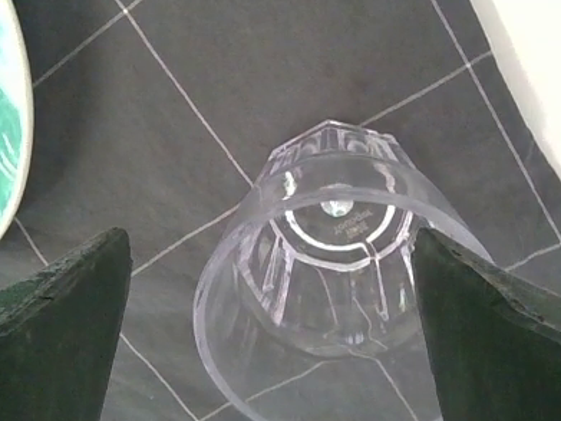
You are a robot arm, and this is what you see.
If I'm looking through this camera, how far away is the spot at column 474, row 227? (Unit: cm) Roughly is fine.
approx. 23 centimetres
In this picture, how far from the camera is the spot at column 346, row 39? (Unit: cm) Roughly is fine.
approx. 20 centimetres
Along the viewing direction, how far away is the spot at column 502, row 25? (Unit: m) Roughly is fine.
approx. 0.20 metres
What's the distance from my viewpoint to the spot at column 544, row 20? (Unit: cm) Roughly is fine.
approx. 20 centimetres
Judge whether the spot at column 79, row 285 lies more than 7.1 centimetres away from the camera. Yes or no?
yes
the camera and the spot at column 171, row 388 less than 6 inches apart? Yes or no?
no
